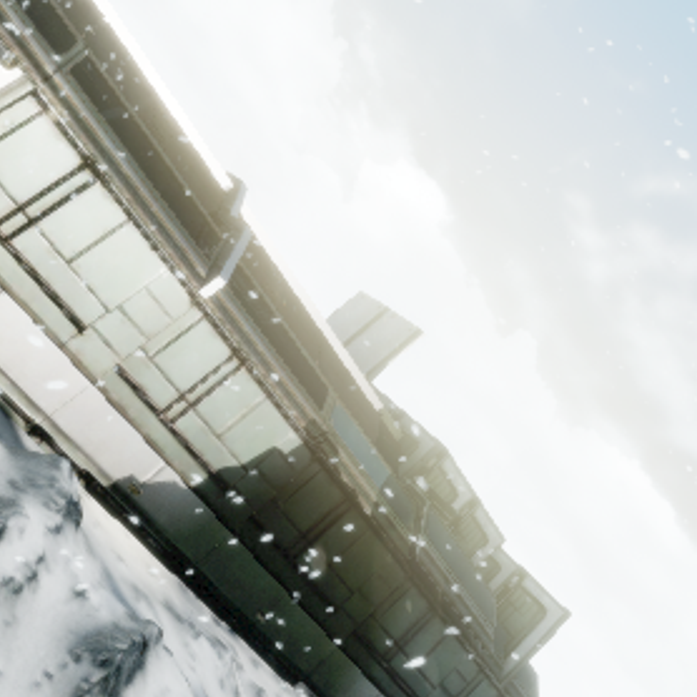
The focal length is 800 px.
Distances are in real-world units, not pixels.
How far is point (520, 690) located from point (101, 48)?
16.6 meters

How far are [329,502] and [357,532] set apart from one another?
953 mm

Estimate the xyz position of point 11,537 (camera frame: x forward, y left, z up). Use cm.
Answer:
(836, 318, -173)

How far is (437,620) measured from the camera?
16.8 m

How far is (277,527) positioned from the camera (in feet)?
46.3

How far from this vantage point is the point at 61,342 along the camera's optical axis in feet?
37.2

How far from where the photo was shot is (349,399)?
55.1 ft

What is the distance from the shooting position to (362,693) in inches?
649

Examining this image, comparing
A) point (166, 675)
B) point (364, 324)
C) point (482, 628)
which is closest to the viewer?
point (166, 675)

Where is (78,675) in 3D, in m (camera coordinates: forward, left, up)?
(8.35, 2.49, -3.00)

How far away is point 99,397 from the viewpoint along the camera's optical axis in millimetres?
11878

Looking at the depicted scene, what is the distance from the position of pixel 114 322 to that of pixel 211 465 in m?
2.90

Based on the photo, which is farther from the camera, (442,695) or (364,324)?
(364,324)

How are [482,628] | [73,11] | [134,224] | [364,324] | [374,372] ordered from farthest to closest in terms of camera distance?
[364,324], [374,372], [482,628], [73,11], [134,224]

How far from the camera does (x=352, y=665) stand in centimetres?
1610

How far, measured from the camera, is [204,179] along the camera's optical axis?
14.0 metres

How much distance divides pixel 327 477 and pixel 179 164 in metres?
5.85

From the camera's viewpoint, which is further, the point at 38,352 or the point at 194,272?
the point at 194,272

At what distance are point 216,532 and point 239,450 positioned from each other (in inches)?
56.4

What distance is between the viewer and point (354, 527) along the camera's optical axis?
14.9m

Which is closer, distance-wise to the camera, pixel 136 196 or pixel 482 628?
pixel 136 196

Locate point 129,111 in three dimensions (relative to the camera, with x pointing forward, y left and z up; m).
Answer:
(11.62, 3.15, 3.49)

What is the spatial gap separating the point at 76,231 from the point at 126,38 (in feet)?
13.7
